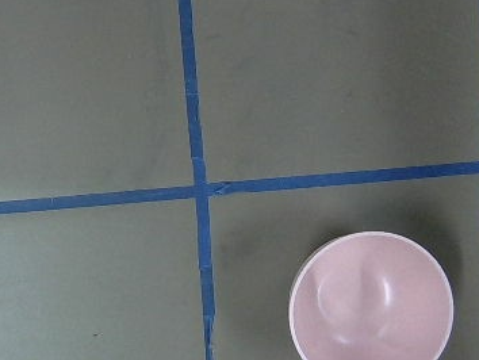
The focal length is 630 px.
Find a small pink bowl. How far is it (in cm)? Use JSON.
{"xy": [371, 313], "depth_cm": 50.6}
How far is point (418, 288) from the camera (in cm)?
48.2
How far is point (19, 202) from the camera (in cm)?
49.9
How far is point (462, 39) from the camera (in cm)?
49.8
